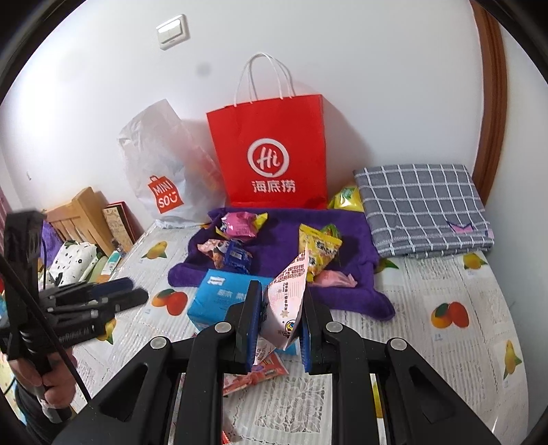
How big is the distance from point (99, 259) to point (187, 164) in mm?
933

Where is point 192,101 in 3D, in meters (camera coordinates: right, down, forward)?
(-0.210, -0.315, 0.454)

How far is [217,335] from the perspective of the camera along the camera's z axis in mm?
71

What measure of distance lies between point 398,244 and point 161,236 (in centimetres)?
56.5

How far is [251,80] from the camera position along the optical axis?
0.407 meters

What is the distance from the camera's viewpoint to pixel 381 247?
0.344 metres

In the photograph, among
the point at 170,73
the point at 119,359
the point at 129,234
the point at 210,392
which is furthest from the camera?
the point at 129,234

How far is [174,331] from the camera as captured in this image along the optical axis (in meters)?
0.287

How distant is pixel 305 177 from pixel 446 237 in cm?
32.0

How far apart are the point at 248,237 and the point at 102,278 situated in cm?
75.8

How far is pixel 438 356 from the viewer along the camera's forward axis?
0.595ft

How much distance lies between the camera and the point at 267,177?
1.447 feet

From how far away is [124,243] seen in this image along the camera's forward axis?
0.791 meters

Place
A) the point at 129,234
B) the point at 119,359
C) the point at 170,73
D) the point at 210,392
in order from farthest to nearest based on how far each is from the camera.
the point at 129,234, the point at 170,73, the point at 119,359, the point at 210,392

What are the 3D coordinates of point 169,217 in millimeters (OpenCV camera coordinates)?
(-275, -15, 510)

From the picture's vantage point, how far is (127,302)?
14.8 centimetres

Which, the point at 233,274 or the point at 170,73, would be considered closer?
the point at 233,274

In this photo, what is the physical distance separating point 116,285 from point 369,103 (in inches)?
22.05

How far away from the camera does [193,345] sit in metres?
0.064

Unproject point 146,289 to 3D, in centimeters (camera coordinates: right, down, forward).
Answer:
(-26.8, 13.6, 37.1)

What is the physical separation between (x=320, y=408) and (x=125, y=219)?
930mm

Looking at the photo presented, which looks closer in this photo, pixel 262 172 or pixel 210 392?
pixel 210 392

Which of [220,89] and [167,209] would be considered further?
[167,209]
